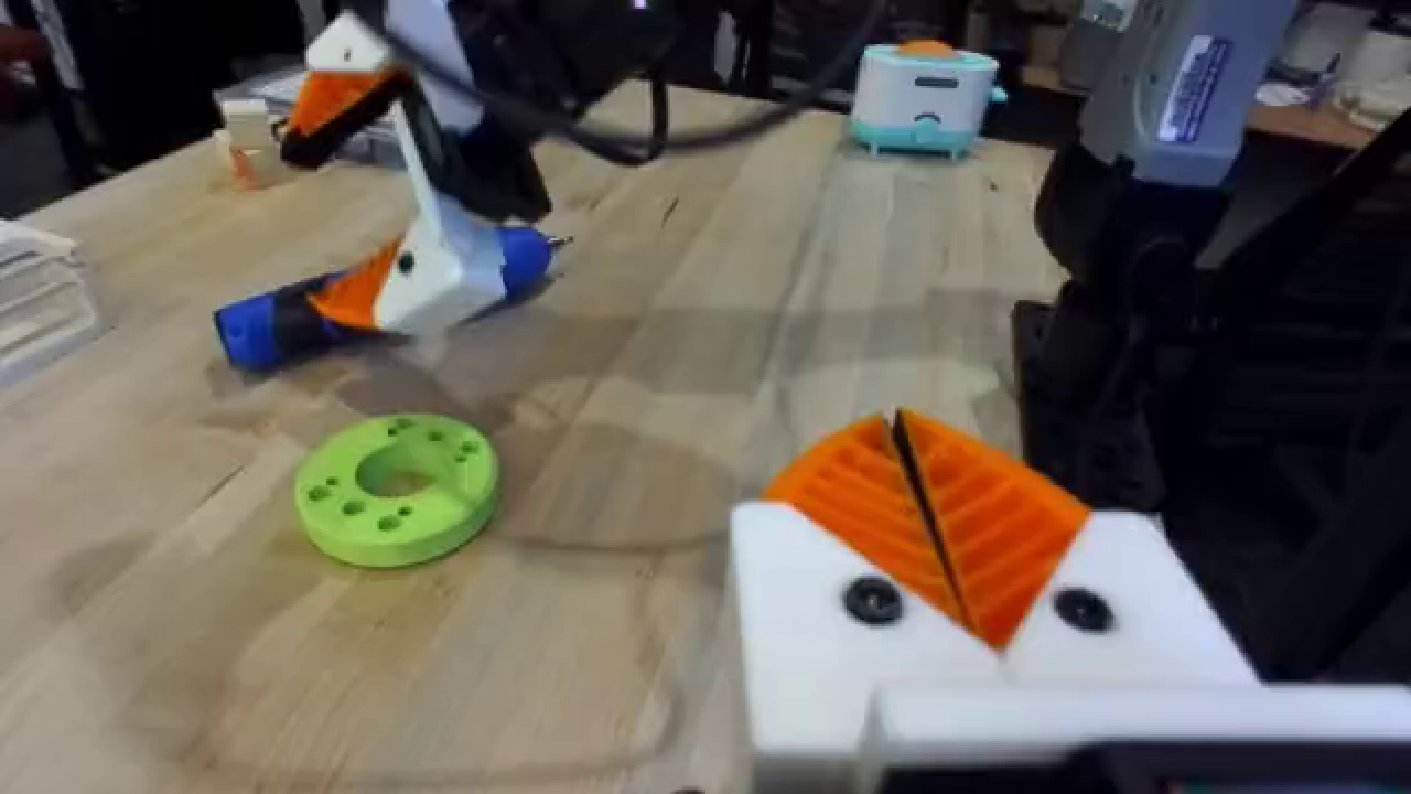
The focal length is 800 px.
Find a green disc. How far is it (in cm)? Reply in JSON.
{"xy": [400, 477], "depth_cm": 38.9}
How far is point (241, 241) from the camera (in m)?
0.568
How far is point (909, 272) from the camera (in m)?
0.618
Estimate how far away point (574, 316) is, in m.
0.525
